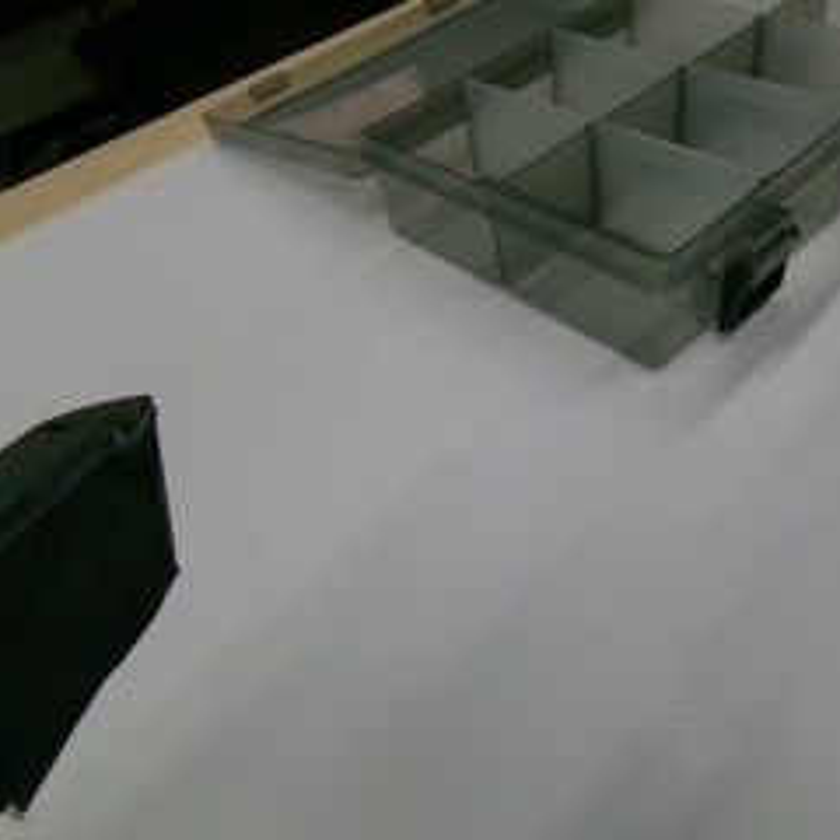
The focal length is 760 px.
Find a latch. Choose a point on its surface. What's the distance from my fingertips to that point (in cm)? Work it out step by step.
Where the fingertips would meet: pixel (550, 470), depth ≈ 11.4 cm
Latch: pixel (768, 239), depth ≈ 20.9 cm
Ahead = object depth − fingertip depth = 20.9 − 11.4 = 9.5 cm
Right of the fingertips ≈ 6.8 cm
Down from the fingertips ≈ -5.7 cm
Distance = √(ahead² + right² + down²) = √(9.5² + 6.8² + (-5.7)²) = 13.0 cm
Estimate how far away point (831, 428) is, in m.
0.201
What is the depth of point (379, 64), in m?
0.389
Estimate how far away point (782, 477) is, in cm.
19.3
